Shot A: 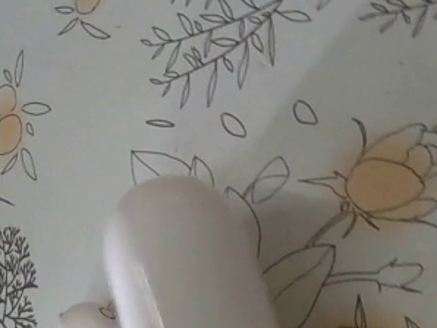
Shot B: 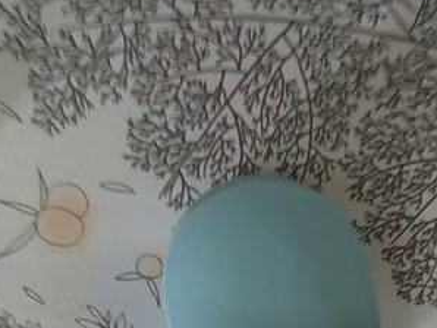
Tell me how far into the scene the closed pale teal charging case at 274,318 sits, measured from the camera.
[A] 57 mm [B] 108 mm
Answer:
B
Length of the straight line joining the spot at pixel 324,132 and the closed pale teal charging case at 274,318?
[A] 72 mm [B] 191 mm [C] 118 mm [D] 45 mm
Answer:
D
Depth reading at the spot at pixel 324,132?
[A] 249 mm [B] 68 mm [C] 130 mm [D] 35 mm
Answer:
C
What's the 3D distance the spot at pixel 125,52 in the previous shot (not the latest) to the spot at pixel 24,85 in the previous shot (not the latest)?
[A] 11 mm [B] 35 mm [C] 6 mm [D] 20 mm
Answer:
B
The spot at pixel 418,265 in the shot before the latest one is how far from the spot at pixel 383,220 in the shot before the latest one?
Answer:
10 mm
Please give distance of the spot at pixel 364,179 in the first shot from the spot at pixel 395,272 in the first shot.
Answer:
18 mm
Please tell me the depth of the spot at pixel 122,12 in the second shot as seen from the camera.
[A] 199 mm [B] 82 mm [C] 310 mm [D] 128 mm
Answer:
D
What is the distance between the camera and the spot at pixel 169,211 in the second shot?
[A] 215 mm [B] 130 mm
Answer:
B
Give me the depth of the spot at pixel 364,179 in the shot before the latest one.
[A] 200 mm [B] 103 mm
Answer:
B
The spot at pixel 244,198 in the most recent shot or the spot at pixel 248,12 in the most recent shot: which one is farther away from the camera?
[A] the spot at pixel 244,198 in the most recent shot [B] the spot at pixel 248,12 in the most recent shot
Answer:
B
